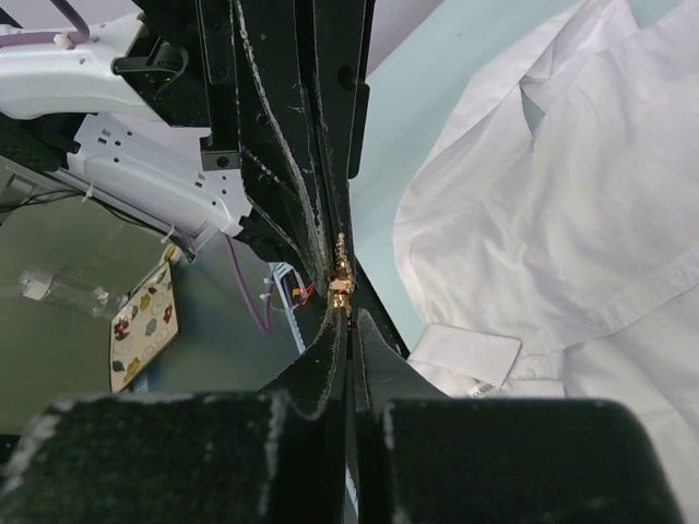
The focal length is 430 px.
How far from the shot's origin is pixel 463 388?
427 mm

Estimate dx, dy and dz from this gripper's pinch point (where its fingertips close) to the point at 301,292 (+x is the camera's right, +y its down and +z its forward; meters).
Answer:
(-0.076, 0.023, 0.482)

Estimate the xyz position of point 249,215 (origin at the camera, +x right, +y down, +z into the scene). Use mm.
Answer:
(-127, -60, 517)

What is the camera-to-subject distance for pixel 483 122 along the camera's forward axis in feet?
1.72

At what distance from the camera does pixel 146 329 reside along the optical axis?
85.4 cm

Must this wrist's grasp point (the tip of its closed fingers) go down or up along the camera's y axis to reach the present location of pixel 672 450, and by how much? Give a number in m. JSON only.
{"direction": "down", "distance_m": 0.117}

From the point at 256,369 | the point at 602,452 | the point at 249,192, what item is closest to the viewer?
the point at 602,452

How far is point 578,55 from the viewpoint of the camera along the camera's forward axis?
19.72 inches

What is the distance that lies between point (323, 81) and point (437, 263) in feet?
1.18

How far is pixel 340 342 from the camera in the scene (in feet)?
0.34

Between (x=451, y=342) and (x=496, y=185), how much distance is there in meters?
0.19

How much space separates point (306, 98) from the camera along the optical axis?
0.16 meters

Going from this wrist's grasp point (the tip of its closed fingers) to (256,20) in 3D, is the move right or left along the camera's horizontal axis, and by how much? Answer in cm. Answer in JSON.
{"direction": "left", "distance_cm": 3.4}

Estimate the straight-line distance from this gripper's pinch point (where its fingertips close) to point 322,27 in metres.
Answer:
0.11

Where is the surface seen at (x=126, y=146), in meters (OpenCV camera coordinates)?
(-0.247, -0.128, 0.459)

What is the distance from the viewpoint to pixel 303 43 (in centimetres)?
16.4

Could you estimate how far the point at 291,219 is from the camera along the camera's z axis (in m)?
0.19

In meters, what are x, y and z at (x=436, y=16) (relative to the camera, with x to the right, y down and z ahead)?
(0.137, -0.416, 0.709)

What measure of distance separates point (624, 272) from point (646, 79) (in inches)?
8.40

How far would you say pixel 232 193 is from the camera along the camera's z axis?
511 millimetres

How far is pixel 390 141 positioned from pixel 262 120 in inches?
19.35

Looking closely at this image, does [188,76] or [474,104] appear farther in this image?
[474,104]

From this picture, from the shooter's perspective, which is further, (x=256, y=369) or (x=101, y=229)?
(x=101, y=229)

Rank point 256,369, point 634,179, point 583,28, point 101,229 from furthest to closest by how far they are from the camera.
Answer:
point 101,229 → point 256,369 → point 583,28 → point 634,179

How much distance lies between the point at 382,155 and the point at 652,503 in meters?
0.65

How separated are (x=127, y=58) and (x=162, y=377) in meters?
0.62
